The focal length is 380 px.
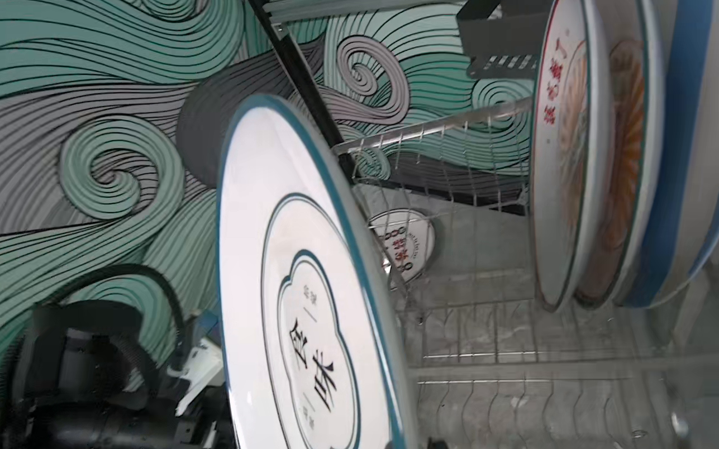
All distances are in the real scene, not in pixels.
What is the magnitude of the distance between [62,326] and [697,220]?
1.392 feet

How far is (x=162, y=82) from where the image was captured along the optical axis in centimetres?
69.3

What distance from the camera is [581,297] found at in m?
0.212

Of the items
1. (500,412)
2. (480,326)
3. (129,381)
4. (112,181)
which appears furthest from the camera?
(112,181)

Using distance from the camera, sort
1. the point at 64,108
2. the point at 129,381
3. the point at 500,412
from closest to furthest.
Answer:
the point at 129,381
the point at 500,412
the point at 64,108

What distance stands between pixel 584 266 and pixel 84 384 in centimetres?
37.9

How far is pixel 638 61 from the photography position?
0.157m

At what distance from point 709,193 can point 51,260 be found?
78.0 cm

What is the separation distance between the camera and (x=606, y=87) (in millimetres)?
157

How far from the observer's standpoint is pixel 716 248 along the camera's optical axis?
0.480 feet

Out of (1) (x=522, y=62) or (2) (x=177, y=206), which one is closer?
(1) (x=522, y=62)

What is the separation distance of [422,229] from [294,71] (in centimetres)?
41.5

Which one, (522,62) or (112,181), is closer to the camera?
(522,62)

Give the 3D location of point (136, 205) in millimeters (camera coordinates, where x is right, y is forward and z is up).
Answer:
(-365, 697, 27)

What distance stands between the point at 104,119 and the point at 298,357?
0.619 m

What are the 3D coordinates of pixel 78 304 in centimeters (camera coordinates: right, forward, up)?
(-22.6, 34.5, -6.3)

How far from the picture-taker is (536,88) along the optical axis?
1.009ft

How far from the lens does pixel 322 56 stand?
31.17 inches

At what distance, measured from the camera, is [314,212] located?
14.7 centimetres

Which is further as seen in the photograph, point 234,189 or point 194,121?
point 194,121

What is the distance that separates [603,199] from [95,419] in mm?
411

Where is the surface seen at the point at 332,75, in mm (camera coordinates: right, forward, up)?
(-48, 814, 287)

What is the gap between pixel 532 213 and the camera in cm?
31.0
